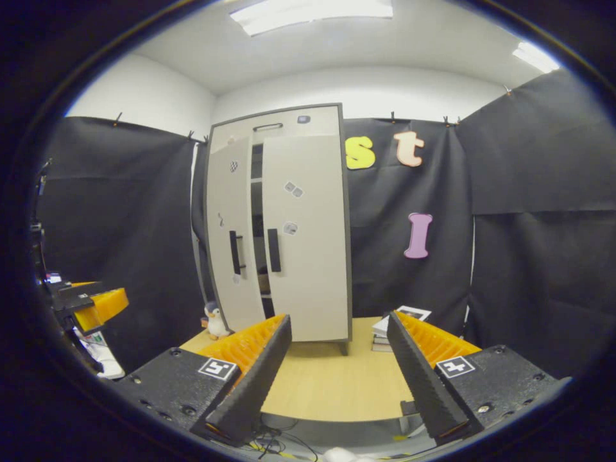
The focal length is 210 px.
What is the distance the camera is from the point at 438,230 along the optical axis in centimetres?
107.3

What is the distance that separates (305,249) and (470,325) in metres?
1.306

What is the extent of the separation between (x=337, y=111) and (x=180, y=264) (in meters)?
1.407

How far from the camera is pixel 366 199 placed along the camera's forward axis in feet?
3.903

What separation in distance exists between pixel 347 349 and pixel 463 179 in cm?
128.5

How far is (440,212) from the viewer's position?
42.02 inches

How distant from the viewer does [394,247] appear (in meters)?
1.153

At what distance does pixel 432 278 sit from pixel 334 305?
32.25 inches

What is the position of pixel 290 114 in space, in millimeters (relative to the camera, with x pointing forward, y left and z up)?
(658, 81, 494)

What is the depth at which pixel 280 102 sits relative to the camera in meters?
1.507

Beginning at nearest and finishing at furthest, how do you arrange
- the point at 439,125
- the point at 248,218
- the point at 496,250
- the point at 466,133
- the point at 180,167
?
the point at 248,218 < the point at 496,250 < the point at 466,133 < the point at 439,125 < the point at 180,167

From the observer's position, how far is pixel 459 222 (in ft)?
3.352

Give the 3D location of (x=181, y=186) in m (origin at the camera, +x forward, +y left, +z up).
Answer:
(1.293, 0.950, 0.374)

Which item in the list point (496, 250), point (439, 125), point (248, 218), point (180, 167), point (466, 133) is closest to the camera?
point (248, 218)

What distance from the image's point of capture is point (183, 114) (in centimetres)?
144.9

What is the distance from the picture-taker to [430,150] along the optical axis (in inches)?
42.42

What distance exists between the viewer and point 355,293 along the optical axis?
3.964 feet

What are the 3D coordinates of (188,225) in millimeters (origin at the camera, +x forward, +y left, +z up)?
(1361, 899, 51)

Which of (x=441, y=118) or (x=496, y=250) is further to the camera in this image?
(x=441, y=118)

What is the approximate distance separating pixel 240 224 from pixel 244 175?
0.167m

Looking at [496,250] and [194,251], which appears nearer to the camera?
[496,250]

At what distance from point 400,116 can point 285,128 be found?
1.005m

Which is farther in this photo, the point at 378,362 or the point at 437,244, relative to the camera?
the point at 437,244
